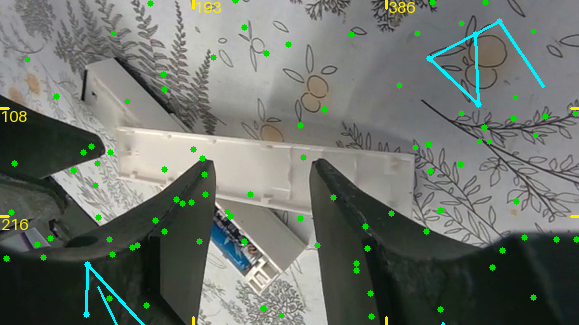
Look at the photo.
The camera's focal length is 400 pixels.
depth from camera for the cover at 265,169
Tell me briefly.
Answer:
Estimated at 17.4 centimetres.
